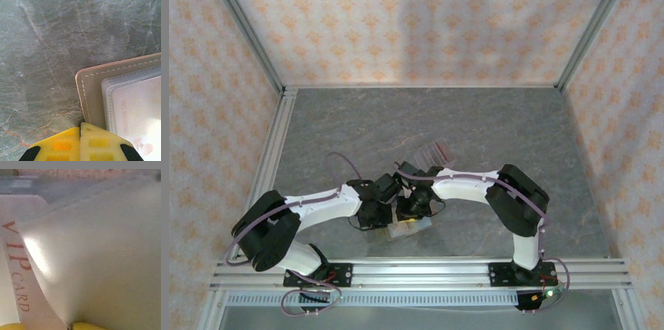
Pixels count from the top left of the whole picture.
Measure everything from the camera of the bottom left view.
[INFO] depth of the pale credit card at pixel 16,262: 8.7 centimeters.
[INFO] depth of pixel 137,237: 7.2 centimeters.
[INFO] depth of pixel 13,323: 8.8 centimeters.
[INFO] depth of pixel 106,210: 7.1 centimeters.
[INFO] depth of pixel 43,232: 7.7 centimeters.
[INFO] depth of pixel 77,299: 8.6 centimeters.
